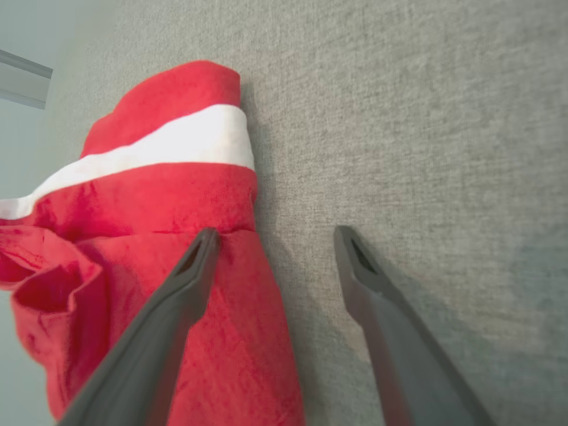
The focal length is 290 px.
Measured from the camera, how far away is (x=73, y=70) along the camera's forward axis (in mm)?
347

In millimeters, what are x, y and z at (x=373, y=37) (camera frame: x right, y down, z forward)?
(29, -58, 98)

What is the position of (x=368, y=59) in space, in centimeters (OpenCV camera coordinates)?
(2.8, -5.1, 9.9)

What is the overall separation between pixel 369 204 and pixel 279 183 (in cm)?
3.9

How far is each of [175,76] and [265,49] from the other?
0.136 ft

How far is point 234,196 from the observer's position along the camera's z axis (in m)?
0.114

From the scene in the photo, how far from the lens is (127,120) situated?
0.452 ft

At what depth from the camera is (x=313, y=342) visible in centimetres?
11.1

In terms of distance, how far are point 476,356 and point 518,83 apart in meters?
0.071

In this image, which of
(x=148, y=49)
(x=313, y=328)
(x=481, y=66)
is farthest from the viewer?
(x=148, y=49)

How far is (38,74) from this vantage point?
2.769ft

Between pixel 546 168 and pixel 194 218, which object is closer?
pixel 546 168

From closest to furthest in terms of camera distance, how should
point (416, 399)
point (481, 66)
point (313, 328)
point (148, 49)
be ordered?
point (416, 399) < point (481, 66) < point (313, 328) < point (148, 49)

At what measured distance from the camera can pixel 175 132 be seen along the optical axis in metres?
0.119

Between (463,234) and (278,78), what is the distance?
9.0 centimetres

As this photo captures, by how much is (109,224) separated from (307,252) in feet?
0.325

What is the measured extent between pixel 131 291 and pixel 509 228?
133mm

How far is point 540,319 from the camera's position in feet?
0.235

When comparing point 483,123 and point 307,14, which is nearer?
point 483,123

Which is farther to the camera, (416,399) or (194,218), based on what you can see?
(194,218)

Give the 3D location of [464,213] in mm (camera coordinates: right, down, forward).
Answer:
(49, 0, 82)

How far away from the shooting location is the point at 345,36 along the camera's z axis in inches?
4.10

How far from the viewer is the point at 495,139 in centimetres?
7.8
